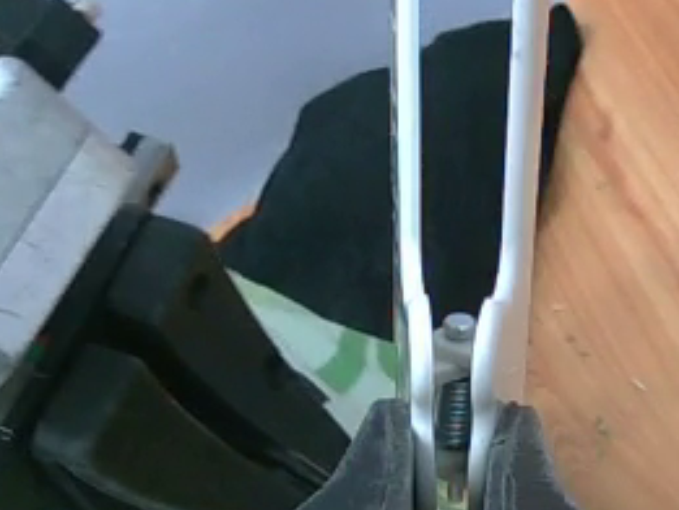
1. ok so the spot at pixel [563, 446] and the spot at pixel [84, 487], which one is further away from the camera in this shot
The spot at pixel [563, 446]
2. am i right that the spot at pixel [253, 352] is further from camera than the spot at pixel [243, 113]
No
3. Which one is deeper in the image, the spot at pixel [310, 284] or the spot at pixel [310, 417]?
The spot at pixel [310, 284]
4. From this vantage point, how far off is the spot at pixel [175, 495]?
201 mm
